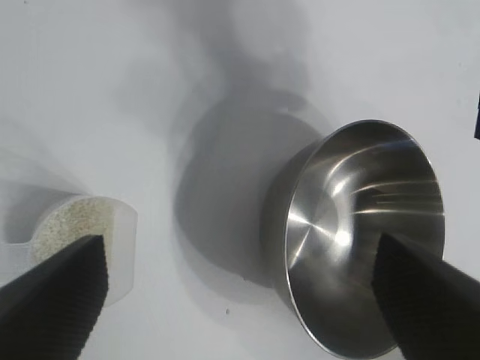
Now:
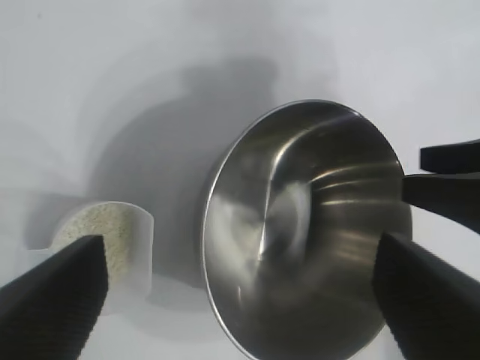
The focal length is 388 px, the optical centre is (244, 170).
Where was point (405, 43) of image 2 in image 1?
[406, 47]
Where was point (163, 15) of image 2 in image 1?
[170, 11]
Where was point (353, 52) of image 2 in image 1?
[356, 54]
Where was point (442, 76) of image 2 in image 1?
[440, 80]
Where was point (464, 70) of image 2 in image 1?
[461, 75]
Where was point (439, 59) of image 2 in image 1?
[438, 64]
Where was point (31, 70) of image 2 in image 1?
[35, 64]
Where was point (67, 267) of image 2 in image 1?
on the gripper
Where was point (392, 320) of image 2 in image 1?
on the gripper
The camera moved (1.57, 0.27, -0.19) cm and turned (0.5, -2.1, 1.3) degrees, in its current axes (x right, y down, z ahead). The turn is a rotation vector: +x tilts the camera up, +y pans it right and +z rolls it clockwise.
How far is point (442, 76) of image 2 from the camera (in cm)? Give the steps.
In image 1: (440, 80)
Lens distortion: small
Corrected for the turn = (440, 80) rotated by (-0.5, 2.1, -1.3) degrees = (456, 77)
Parallax in x = 456 − 442 = 14 px
Pixels from centre = 456 − 244 = 212 px
Depth = (focal length × move right − pixels from centre × move ahead) / parallax = (388 × 1.57 − 212 × (-0.19)) / 14 = (609.16 − (-40.28)) / 14 = 649.44 / 14 = 46.4 cm
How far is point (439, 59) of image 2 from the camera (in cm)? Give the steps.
In image 1: (438, 64)
Lens distortion: small
Corrected for the turn = (438, 64) rotated by (-0.5, 2.1, -1.3) degrees = (453, 61)
Parallax in x = 453 − 439 = 14 px
Pixels from centre = 453 − 244 = 209 px
Depth = (focal length × move right − pixels from centre × move ahead) / parallax = (388 × 1.57 − 209 × (-0.19)) / 14 = (609.16 − (-39.71)) / 14 = 648.87 / 14 = 46.3 cm
